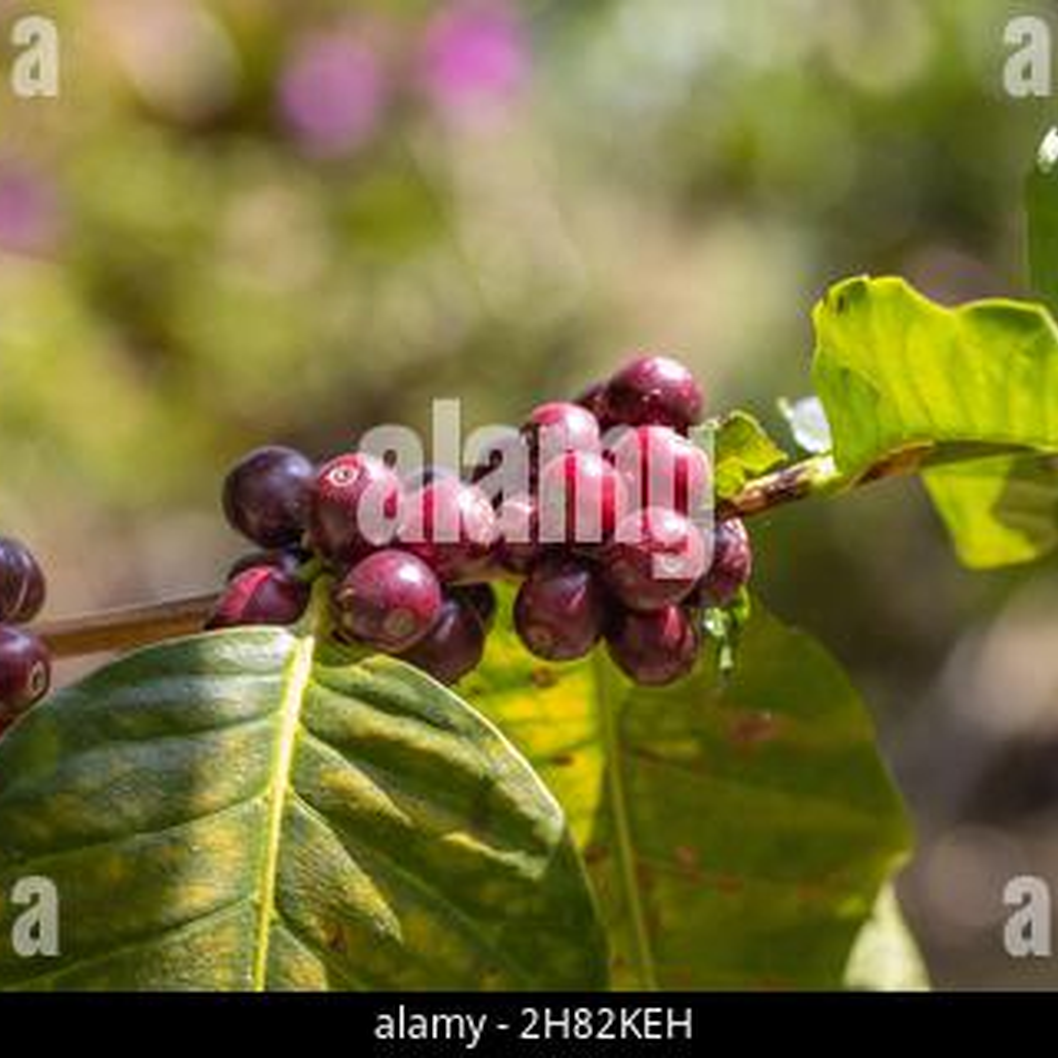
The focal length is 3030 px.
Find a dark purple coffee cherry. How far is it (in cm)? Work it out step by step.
Pixel: (355, 507)
Edges: (332, 560), (371, 457)
Apparent span = √((371 − 332)² + (560 − 457)²) = 110 px
True span ≈ 1.3 cm
Distance = focal length × true span ÷ apparent span = 3030 × 1.3 ÷ 110 = 35.8 cm
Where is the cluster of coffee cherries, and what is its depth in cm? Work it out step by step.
Pixel: (514, 524)
Edges: (236, 563), (738, 524)
Apparent span = √((738 − 236)² + (563 − 524)²) = 504 px
True span ≈ 6.2 cm
Distance = focal length × true span ÷ apparent span = 3030 × 6.2 ÷ 504 = 37.3 cm
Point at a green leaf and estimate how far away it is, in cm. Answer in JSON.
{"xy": [252, 841], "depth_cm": 35.8}
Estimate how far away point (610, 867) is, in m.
0.439
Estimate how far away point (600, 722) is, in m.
0.436
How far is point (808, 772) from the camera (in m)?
0.439
